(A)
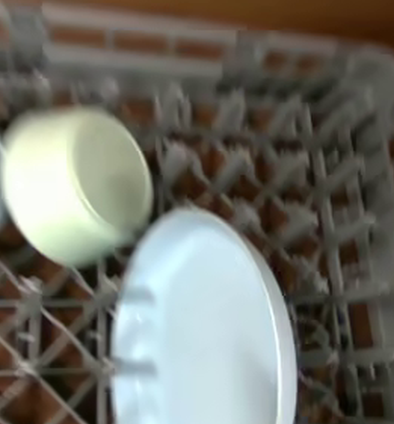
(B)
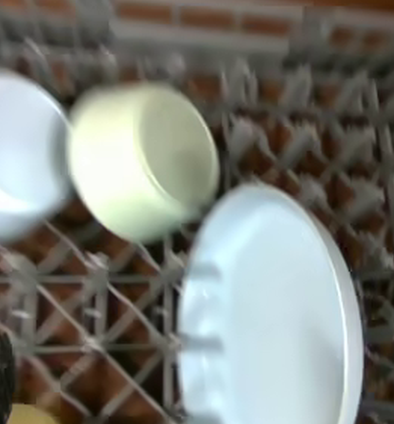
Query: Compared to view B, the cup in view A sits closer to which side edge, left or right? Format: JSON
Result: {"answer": "left"}
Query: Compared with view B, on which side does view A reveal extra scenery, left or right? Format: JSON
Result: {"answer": "right"}
